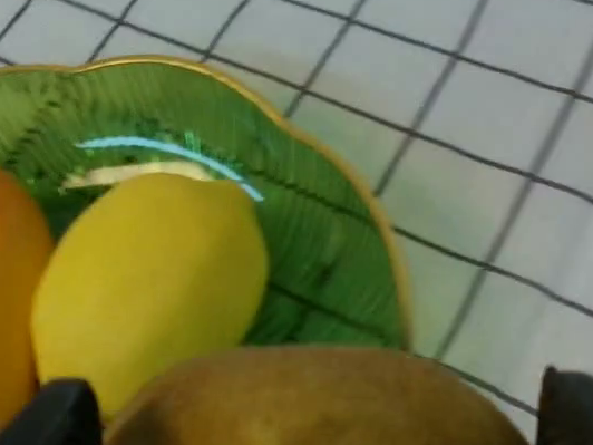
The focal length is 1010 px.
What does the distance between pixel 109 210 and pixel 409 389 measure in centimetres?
22.9

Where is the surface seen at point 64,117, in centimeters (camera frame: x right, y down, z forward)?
(-9.1, -4.1, 39.4)

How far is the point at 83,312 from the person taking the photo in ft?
1.001

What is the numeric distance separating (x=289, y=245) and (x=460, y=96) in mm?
113

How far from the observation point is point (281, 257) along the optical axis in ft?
1.169

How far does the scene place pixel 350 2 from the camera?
457 millimetres

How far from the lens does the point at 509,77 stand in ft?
1.377

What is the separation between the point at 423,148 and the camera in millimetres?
408

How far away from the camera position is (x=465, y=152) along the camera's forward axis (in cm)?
40.4

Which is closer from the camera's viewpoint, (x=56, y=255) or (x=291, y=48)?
(x=56, y=255)

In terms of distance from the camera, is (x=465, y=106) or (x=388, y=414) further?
(x=465, y=106)

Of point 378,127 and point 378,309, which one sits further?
point 378,127

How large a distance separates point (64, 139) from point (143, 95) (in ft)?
0.119

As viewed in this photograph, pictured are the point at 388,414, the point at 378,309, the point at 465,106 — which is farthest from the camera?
the point at 465,106

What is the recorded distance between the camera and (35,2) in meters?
0.498

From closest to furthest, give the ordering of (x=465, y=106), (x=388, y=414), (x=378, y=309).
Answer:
(x=388, y=414) → (x=378, y=309) → (x=465, y=106)

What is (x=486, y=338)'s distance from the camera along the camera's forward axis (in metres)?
0.359

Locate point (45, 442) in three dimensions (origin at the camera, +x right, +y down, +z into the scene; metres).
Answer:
(-0.024, 0.021, 0.099)

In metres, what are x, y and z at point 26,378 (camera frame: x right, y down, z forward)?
(-0.084, 0.049, 0.316)

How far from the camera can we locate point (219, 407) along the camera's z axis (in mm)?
103

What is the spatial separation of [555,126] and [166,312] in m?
0.186

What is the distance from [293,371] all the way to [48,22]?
1.361 feet

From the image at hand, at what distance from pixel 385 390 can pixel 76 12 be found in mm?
417
